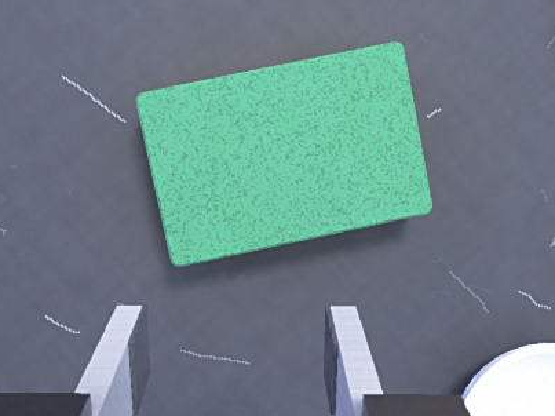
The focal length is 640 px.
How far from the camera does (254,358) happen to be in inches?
11.49

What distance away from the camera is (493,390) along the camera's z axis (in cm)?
30.0

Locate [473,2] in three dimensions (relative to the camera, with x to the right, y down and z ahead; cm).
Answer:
(8.7, -9.2, 28.8)

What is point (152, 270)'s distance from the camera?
28.4 centimetres

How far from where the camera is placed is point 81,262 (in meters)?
0.281

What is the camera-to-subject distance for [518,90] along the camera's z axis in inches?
11.54

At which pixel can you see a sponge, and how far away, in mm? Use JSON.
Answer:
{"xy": [285, 153], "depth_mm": 255}

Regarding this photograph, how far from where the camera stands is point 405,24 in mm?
286

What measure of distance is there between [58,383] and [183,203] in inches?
4.16

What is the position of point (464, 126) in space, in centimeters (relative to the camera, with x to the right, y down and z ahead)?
(8.5, -3.7, 29.2)

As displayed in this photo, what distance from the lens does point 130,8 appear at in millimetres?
273

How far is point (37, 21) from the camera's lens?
10.63 inches
